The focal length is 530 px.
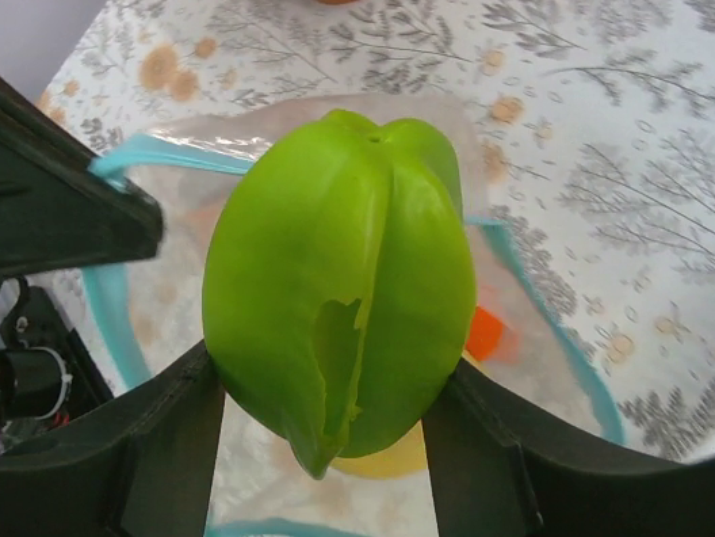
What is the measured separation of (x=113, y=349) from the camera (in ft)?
1.504

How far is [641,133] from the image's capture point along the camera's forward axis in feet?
1.067

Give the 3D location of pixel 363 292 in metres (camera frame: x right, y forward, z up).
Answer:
(0.001, 0.093, -0.004)

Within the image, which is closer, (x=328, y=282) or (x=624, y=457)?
(x=624, y=457)

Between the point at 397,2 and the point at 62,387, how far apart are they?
429 mm

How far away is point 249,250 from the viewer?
0.320 ft

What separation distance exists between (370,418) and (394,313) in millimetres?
27

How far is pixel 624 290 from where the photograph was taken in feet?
1.037

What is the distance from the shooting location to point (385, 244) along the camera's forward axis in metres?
0.092

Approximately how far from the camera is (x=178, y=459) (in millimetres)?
93

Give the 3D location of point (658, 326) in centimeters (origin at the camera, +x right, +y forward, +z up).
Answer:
(17.0, 30.7, -3.3)

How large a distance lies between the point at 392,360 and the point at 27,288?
1.731ft

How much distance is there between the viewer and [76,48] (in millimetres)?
543

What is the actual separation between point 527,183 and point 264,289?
28.3cm

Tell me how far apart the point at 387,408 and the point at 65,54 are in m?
0.637

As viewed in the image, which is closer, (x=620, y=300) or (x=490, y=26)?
(x=620, y=300)

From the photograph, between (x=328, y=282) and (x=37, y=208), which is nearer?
(x=328, y=282)

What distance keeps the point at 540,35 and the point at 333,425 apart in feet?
1.097

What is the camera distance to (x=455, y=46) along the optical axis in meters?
0.379

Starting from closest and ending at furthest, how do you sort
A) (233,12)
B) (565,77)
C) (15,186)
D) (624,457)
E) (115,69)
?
(624,457), (15,186), (565,77), (233,12), (115,69)

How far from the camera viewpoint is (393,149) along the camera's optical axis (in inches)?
3.71

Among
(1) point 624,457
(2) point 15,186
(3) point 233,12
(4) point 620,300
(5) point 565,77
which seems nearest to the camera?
(1) point 624,457

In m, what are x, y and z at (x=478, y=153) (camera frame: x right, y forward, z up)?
(0.081, 0.361, 0.076)
